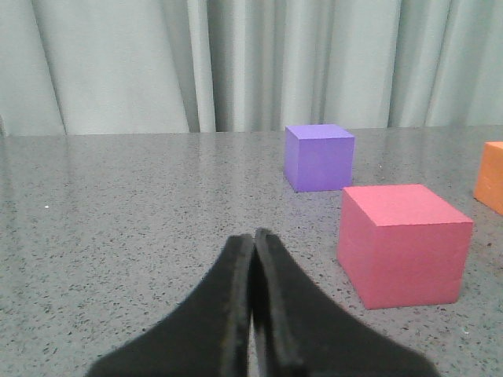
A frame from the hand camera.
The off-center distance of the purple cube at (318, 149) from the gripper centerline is 74 mm to the right.
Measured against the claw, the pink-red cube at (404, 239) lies right.
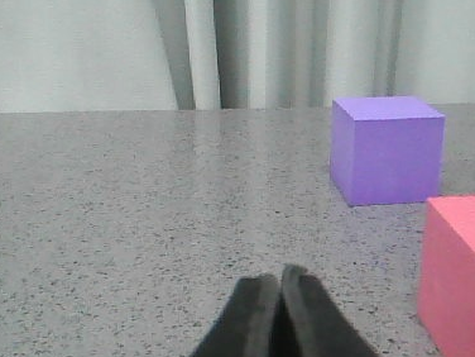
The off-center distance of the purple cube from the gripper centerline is 75 mm to the right.
